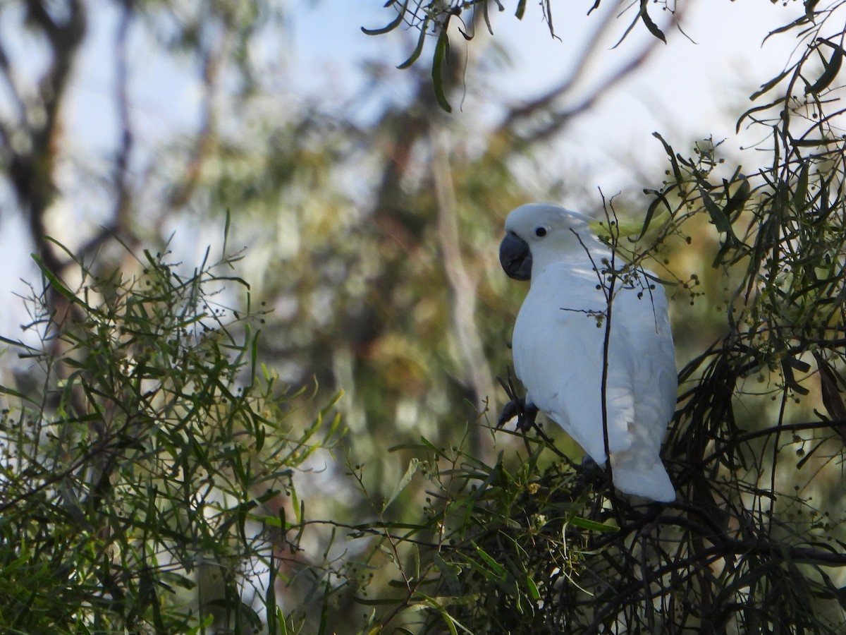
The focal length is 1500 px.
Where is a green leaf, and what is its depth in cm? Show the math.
Position in the image: (439, 69)
Opposite edges: (440, 106), (448, 21)
Size in pixels = √((448 - 440)² + (106 - 21)²) = 85 px
Actual size ≈ 10.5 cm
Distance = focal length × actual size / size in pixels = 1500 × 10.5 / 85 = 185.3 cm
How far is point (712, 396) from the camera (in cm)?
203.6
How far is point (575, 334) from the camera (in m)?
2.392
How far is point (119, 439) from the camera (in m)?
1.877
